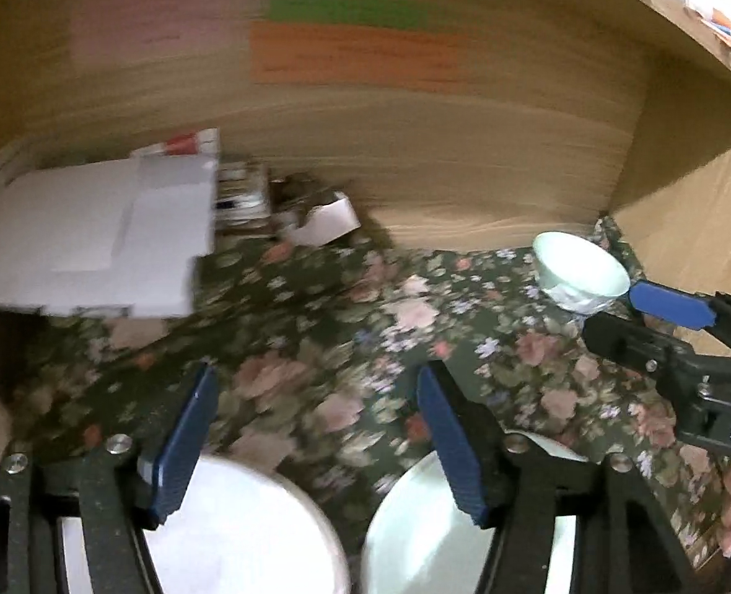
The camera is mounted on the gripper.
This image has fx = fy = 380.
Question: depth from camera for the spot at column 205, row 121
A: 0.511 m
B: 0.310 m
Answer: B

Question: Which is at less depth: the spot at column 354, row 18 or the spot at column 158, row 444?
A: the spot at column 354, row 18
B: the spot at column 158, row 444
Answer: B

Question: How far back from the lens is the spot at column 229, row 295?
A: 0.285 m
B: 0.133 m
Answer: A

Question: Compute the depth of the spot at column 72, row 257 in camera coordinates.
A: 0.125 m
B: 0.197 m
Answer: B

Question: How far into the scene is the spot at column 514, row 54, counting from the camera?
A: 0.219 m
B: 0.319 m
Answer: B

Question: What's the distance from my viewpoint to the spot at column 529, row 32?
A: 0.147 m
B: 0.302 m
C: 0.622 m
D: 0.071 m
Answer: B

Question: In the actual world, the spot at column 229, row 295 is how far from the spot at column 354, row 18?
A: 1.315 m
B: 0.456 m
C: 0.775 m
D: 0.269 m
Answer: D

